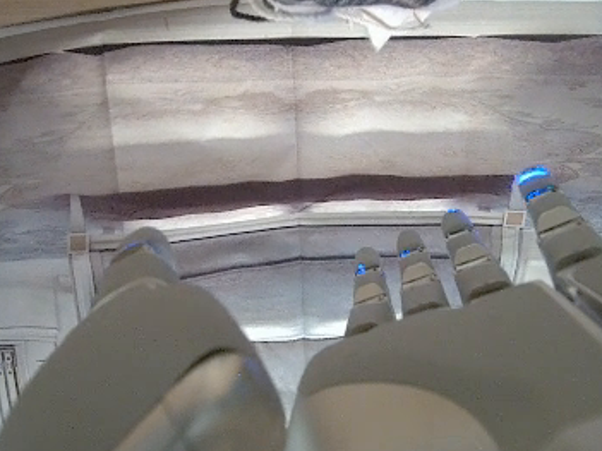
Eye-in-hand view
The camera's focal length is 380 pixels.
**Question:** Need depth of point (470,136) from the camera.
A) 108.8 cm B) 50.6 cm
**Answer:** B) 50.6 cm

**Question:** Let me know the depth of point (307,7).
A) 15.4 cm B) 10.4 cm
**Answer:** A) 15.4 cm

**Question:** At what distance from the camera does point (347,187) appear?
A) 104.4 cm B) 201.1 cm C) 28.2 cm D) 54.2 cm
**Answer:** D) 54.2 cm

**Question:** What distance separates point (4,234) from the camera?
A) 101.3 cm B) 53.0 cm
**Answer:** B) 53.0 cm

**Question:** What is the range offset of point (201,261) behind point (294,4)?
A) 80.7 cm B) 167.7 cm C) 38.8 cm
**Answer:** C) 38.8 cm

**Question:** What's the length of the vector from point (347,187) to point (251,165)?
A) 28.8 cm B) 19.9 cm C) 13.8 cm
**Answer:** C) 13.8 cm

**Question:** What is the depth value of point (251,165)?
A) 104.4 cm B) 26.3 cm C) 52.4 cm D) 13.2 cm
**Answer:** C) 52.4 cm

